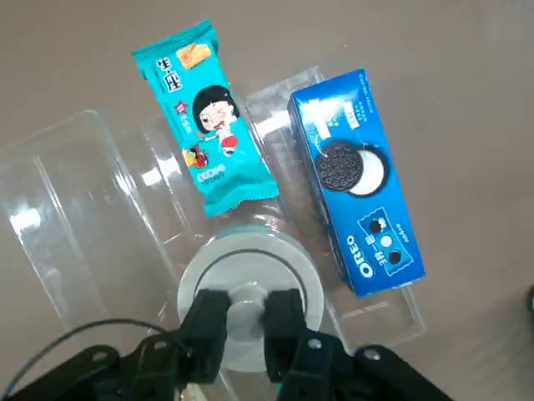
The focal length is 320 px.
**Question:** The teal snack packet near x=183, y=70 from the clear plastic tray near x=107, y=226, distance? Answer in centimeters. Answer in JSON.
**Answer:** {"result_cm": 20.6}

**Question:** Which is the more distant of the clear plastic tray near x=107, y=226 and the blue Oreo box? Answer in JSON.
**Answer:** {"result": "clear plastic tray"}

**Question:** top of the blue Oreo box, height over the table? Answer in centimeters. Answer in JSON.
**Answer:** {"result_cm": 8.5}

